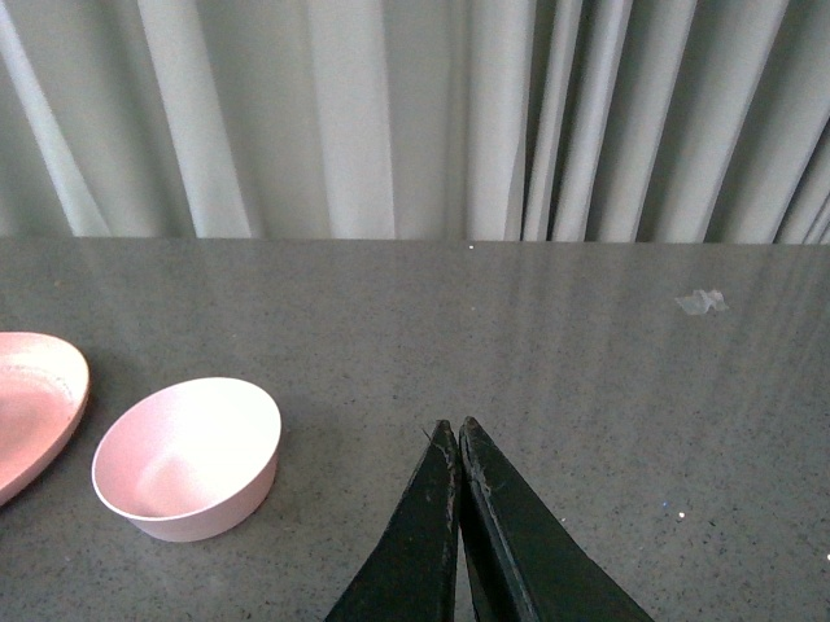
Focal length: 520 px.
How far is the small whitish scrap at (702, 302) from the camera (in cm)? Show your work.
Real size: about 5.2 cm
Opposite edges: (677, 302), (724, 302)
Apparent size = 724 - 677 = 47 px
Distance from the camera = focal length * real size / apparent size = 520 * 5.2 / 47 = 57.5 cm
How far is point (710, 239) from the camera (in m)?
0.687
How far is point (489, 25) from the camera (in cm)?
52.8
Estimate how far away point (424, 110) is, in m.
0.592
